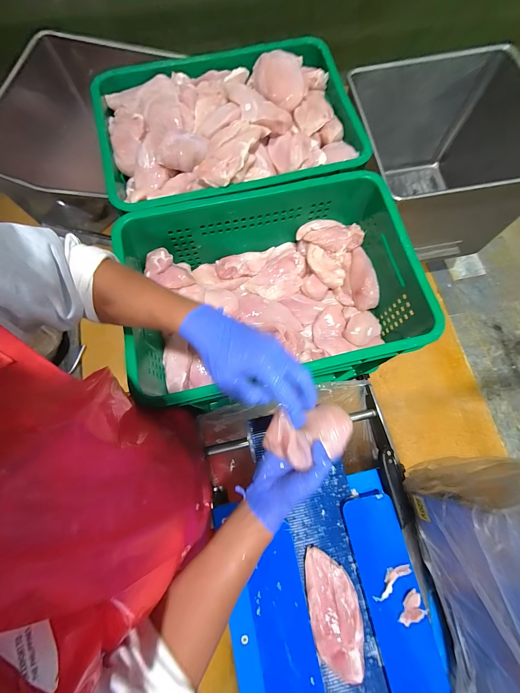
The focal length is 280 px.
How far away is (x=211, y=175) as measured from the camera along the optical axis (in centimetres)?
51.0

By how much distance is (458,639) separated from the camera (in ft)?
1.42

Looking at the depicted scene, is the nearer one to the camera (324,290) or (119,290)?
(119,290)

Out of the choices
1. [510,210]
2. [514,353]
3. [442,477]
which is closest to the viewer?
[442,477]

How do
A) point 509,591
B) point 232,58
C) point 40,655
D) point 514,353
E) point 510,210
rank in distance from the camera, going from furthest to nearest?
1. point 514,353
2. point 510,210
3. point 232,58
4. point 509,591
5. point 40,655

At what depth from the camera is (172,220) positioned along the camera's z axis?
53.2 centimetres

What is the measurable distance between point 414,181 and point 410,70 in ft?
1.78

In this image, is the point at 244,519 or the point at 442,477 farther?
the point at 442,477

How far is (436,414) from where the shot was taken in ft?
4.58

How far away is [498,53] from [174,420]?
184.1cm

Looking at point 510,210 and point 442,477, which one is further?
point 510,210

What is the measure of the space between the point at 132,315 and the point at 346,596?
1.785ft

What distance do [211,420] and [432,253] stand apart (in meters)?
1.31

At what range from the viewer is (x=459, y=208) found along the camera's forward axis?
1.03 meters

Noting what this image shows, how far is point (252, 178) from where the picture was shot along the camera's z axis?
1.793 ft

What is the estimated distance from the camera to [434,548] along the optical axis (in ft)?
1.50

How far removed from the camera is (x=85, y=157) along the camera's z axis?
125.8cm

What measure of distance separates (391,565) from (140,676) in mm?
393

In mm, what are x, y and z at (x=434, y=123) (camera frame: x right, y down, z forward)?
(853, -1094, 1361)

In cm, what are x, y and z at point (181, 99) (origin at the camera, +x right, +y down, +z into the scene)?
(-16.2, -51.0, 57.3)

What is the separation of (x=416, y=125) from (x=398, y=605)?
1.85m

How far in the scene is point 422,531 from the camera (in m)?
0.48

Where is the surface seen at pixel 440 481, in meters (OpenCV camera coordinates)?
(0.317, 0.237, 0.489)
